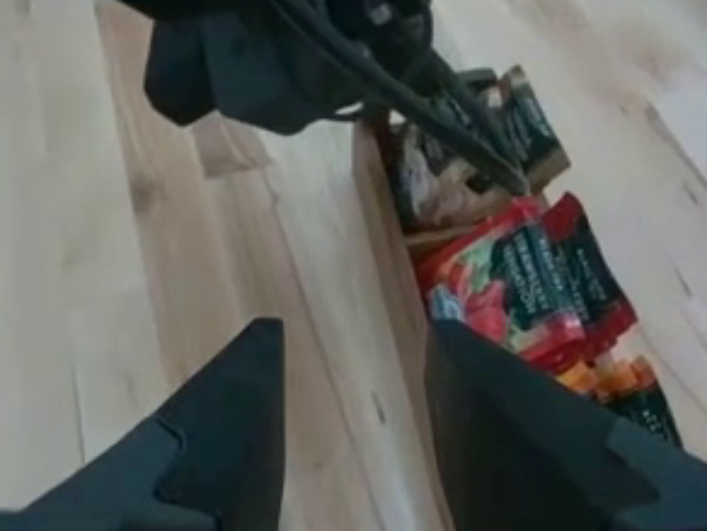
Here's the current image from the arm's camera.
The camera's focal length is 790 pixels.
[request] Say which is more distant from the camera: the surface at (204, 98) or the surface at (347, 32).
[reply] The surface at (204, 98)
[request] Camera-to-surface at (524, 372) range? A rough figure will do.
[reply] 9 cm
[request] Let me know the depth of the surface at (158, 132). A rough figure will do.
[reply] 46 cm
